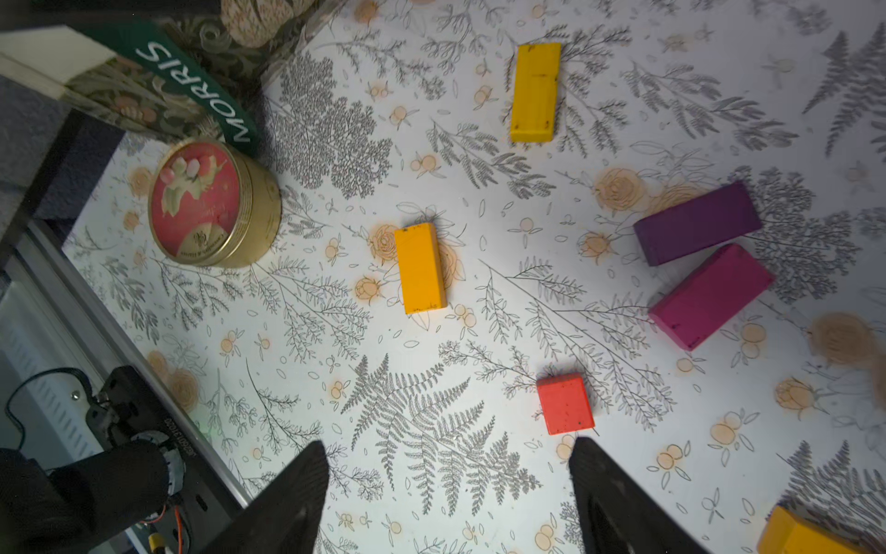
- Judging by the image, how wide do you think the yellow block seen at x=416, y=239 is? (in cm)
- Around 3.2 cm, I'd say.
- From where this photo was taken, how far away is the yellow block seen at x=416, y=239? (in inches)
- Roughly 9.1 in from the viewpoint.
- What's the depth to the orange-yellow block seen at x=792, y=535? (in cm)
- Looks like 17.1 cm.
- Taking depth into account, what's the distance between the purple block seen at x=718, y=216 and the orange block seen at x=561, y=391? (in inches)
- About 5.4 in apart.
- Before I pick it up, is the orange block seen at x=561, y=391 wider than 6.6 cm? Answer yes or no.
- no
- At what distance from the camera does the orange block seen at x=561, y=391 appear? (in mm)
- Somewhere near 204 mm.
